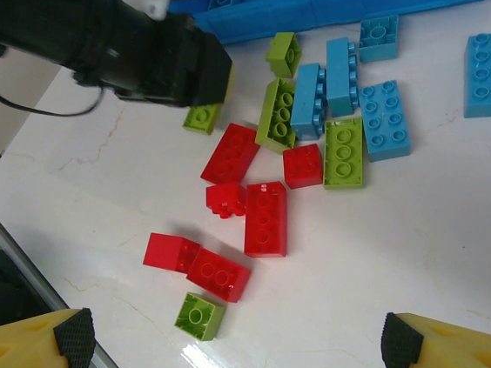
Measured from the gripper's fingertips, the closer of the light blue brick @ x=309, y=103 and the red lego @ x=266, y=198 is the red lego.
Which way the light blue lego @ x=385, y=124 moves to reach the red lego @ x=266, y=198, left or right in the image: left.
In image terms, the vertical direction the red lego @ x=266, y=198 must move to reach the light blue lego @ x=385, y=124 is up.
